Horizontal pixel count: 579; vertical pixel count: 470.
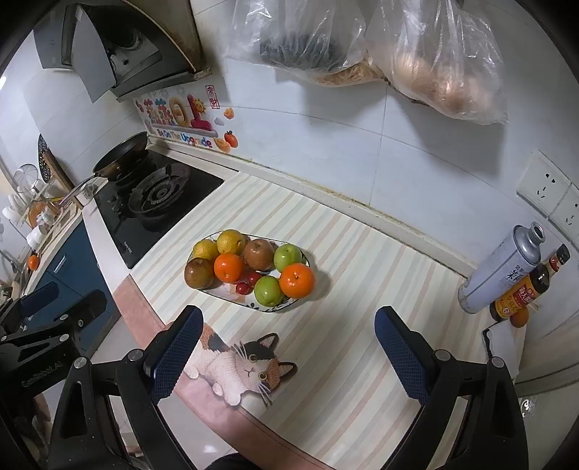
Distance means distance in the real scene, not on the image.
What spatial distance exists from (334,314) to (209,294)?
25.1 centimetres

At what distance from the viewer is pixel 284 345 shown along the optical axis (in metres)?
0.39

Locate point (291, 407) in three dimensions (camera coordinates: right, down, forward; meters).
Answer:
(0.007, 0.282, 0.315)

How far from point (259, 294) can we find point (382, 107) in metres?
0.39

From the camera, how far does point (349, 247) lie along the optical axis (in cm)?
49.2

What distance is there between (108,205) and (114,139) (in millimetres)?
454

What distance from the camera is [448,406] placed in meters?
0.04

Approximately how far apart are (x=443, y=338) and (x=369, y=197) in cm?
34.8

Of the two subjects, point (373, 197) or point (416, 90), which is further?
point (373, 197)

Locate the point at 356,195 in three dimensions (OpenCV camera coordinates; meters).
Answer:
(0.159, -0.117, 0.496)

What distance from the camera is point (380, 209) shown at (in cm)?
47.7

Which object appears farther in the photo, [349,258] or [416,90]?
[349,258]

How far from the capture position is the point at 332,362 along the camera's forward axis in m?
0.36

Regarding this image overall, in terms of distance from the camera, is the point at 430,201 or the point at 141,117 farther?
the point at 141,117

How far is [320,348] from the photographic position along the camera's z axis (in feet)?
1.23

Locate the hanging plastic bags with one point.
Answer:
(362, 54)

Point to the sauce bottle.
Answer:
(530, 286)

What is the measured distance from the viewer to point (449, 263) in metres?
0.42

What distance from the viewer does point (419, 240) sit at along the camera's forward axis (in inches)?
17.42
